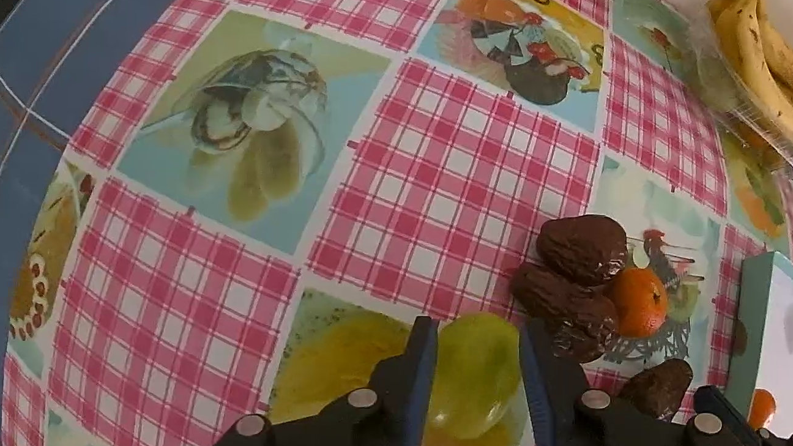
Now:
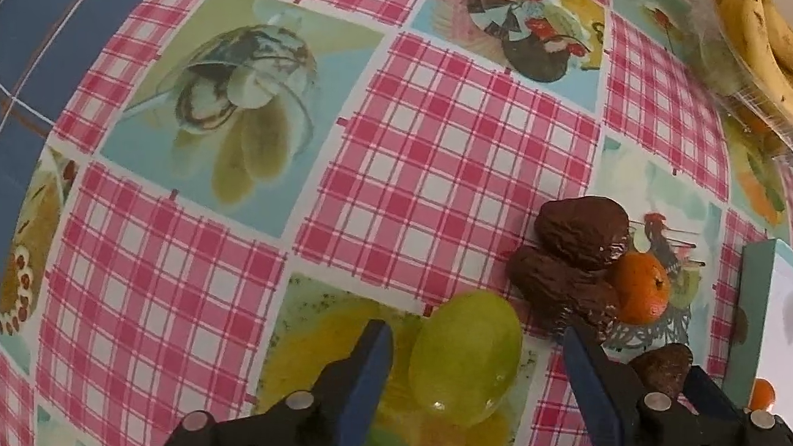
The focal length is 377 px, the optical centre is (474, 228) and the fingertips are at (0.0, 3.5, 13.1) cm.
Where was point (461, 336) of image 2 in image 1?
[464, 348]
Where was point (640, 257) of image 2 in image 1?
[638, 273]
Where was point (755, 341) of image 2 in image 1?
[754, 352]
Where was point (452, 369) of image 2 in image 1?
[455, 380]
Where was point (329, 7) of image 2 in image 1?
[338, 33]
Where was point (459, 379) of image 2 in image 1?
[461, 390]
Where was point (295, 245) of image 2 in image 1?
[308, 261]
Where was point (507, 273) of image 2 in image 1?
[510, 289]
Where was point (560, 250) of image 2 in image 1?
[560, 267]
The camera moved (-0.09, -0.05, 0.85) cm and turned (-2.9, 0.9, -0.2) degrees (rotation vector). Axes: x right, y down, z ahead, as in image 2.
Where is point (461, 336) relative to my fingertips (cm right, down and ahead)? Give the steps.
Match in image 1: (464, 348)
Lens distortion: too large to triangulate
Depth ≈ 12.2 cm
Right of the camera = (x − centre x) × depth ÷ focal length = (461 − 474) × 12.2 ÷ 377 = -0.4 cm
Down from the camera = (y − centre y) × depth ÷ focal length = (336 − 228) × 12.2 ÷ 377 = 3.5 cm
Offset = (right, down, depth) − fingertips = (-0.4, 3.5, 12.2) − (0.0, 3.5, 13.1) = (-0.4, 0.0, -0.9) cm
Between the fingers? yes
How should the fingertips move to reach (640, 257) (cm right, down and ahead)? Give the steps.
Match in image 1: (638, 273)
Lens distortion: small
With the camera's turn undone = (638, 273) rotated by (2.9, -0.9, 0.2) degrees = (630, 254)
Disparity in x = 630 − 640 = -10 px
Pixels from centre = 630 − 474 = 156 px
Depth = (focal length × move right − pixels from centre × move ahead) ÷ disparity = (377 × (-0.09) − 156 × 0.85) ÷ (-10) = (-33.93 − 132.6) ÷ (-10) = -166.53 ÷ (-10) = 16.7 cm
Right of the camera ≈ 7.9 cm
Down from the camera ≈ 1.4 cm
Offset = (right, down, depth) − fingertips = (7.9, 1.4, 16.7) − (0.0, 3.5, 13.1) = (7.9, -2.1, 3.6) cm
Between the fingers? no
